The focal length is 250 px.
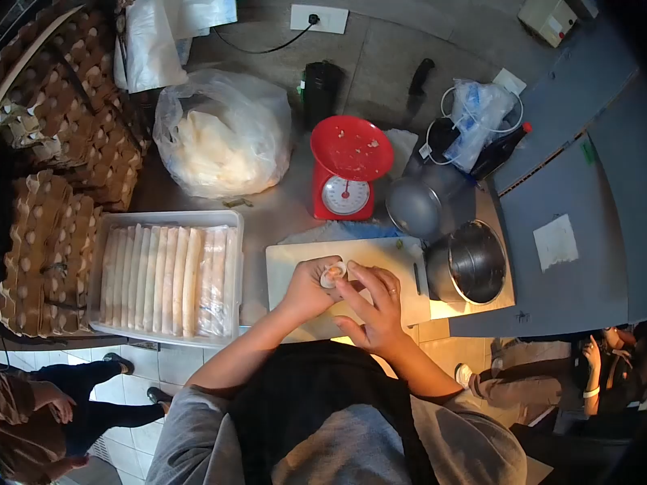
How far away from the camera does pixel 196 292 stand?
433 millimetres

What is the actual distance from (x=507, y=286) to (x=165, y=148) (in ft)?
3.32

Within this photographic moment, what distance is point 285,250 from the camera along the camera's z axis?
20.73 inches

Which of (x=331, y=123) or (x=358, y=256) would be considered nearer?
(x=331, y=123)

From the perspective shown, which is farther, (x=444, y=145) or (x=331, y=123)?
(x=444, y=145)

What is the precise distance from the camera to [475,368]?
1294 mm

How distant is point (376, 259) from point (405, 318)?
15.6cm

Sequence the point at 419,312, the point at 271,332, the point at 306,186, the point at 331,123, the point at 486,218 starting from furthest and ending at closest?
the point at 486,218 > the point at 306,186 > the point at 419,312 > the point at 331,123 > the point at 271,332

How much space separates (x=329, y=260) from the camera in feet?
1.06

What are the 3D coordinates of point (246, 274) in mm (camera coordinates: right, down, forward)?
(-177, 73, 549)

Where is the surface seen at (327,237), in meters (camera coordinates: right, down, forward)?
(0.008, -0.012, 0.567)

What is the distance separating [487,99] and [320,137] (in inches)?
18.66

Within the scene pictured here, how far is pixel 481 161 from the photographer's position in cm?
65.4

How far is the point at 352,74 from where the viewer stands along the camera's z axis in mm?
542

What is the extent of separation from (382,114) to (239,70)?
440 mm

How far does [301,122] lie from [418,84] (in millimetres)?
357

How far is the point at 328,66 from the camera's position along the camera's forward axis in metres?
0.49

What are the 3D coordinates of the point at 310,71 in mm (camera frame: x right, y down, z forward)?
(-23, -414, 494)

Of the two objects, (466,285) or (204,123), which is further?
(466,285)

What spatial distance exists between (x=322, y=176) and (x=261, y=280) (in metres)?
0.27

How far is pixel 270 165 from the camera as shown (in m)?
0.51

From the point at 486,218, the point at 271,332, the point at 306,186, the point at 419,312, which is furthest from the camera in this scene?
the point at 486,218

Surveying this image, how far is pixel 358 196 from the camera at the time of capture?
562mm
